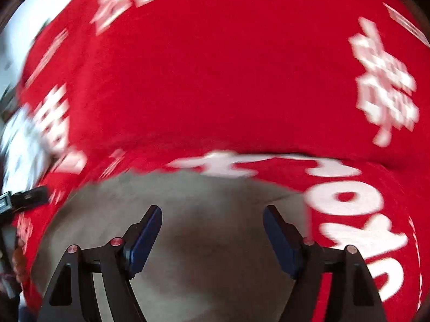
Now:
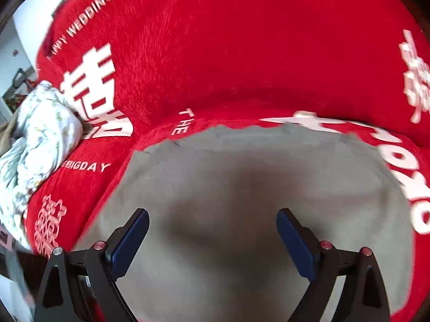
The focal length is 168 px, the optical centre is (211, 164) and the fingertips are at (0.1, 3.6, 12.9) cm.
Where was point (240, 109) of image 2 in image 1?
[151, 153]
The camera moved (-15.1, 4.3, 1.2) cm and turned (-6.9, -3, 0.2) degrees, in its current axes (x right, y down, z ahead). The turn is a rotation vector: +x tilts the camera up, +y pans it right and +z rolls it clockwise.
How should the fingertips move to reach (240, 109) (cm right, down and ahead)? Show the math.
Match in image 1: (151, 153)
Lens distortion: small
Corrected for the turn = (151, 153) rotated by (6.9, 3, -0.2) degrees = (160, 133)
Disparity in x = 160 - 240 = -80 px
Pixels from centre = 160 - 211 = -51 px
Depth = (focal length * move right - pixels from centre * move ahead) / disparity = (168 * (-15.1) - (-51) * 1.2) / (-80) = (-2536.8 - (-61.2)) / (-80) = -2475.6 / (-80) = 30.9 cm
Right of the camera: about 5.6 cm
Down from the camera: about -10.7 cm
Offset = (right, down, depth) - fingertips = (5.6, -10.7, 30.9) - (0.1, 3.6, 12.9) = (5.5, -14.3, 18.0) cm
Would closing now pinch that exact spot? no
